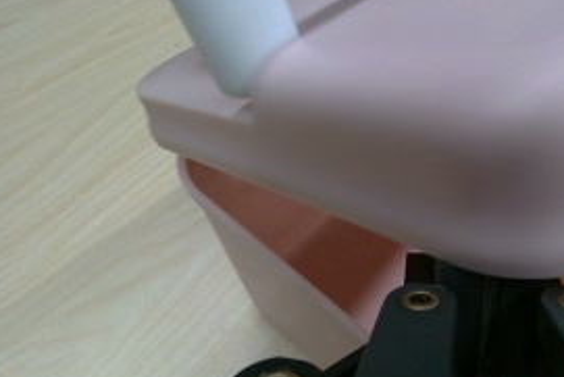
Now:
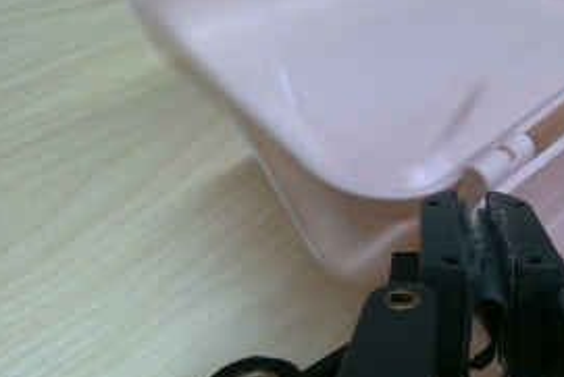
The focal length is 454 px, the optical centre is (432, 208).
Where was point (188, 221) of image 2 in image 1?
[80, 193]
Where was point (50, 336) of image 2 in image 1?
out of view
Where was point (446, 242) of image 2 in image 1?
on the gripper
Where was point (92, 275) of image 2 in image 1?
[0, 240]
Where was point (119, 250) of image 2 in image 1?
[22, 220]
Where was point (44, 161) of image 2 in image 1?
out of view
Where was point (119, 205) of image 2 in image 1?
[21, 186]
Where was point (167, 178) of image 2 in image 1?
[61, 162]
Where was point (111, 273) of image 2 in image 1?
[16, 237]
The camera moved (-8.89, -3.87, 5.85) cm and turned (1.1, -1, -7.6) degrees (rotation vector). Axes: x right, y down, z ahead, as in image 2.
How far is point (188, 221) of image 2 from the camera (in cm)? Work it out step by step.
In image 1: (80, 193)
Lens distortion: small
Corrected for the turn = (80, 193) rotated by (-1.1, 1, 7.6) degrees = (97, 157)
Shift in x = 97 - 188 = -91 px
Pixels from centre = 97 - 432 = -335 px
Depth = (focal length * move right - pixels from centre * move ahead) / shift = (454 * (-8.89) - (-335) * 5.85) / (-91) = (-4036.06 - (-1959.75)) / (-91) = -2076.31 / (-91) = 22.8 cm
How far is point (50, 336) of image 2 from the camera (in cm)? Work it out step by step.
In image 1: out of view, so can't triangulate
Depth by eye ≈ 18.2 cm
